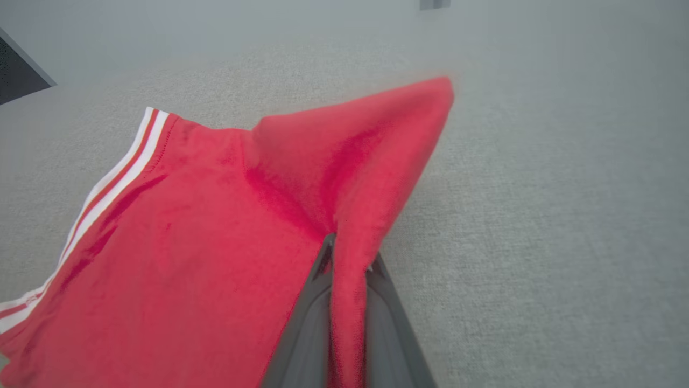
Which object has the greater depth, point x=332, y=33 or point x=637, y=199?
Point x=332, y=33
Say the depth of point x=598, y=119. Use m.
~0.178 m
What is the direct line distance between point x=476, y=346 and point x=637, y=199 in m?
~0.127 m
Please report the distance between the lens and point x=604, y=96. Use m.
~0.190 m
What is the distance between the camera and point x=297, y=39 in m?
~0.314 m
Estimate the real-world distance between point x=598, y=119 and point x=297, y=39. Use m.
~0.298 m
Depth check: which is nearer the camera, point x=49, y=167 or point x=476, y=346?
Point x=476, y=346
